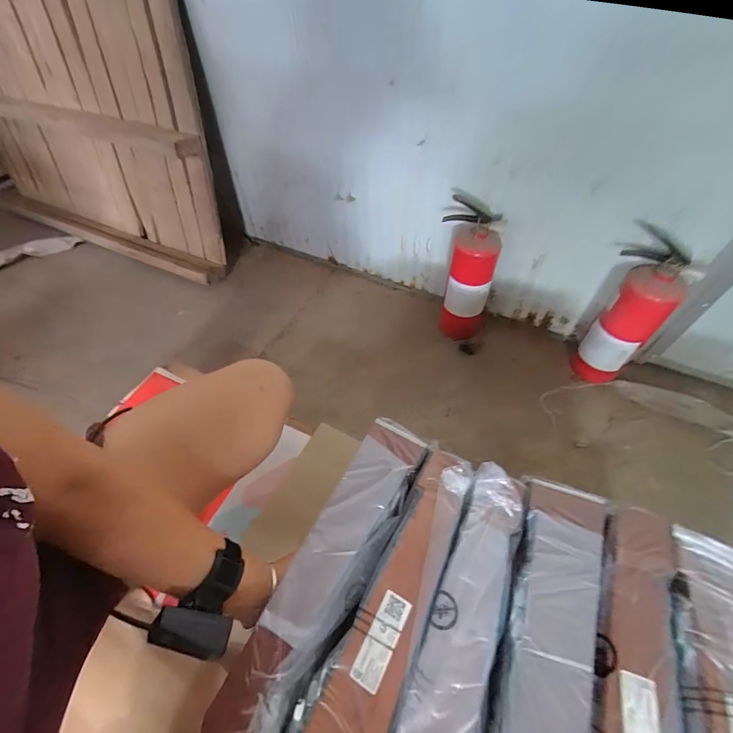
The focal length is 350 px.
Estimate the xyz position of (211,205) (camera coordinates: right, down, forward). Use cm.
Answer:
(-47.4, -49.2, 108.0)

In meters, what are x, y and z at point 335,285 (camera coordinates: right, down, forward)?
(-0.105, -0.273, 1.195)

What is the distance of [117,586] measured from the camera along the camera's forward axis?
40.4 centimetres

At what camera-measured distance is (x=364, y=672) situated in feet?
1.10

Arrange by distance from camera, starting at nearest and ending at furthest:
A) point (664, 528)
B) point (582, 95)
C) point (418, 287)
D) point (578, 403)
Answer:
point (664, 528) → point (582, 95) → point (578, 403) → point (418, 287)

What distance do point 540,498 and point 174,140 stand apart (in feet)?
3.71

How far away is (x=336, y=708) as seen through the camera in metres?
0.32

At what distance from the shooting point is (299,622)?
35.6cm

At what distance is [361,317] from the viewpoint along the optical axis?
115.9 cm

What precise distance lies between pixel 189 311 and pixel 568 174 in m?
1.07

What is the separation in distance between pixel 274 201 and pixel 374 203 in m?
0.34

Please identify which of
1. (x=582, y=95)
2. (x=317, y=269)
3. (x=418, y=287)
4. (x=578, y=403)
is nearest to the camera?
(x=582, y=95)

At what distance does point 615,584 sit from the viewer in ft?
1.19

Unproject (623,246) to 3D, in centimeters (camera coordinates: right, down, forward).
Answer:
(56.3, -26.2, 77.3)

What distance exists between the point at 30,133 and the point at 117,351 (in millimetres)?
785

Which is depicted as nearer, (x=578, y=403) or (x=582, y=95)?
(x=582, y=95)

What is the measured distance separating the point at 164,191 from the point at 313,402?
768 mm

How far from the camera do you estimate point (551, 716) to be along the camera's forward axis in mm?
302

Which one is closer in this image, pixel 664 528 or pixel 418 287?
pixel 664 528

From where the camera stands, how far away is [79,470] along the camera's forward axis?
303 mm

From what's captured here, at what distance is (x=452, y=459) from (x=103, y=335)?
118.3cm

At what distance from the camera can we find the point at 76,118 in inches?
39.87

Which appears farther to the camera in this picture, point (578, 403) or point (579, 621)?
point (578, 403)
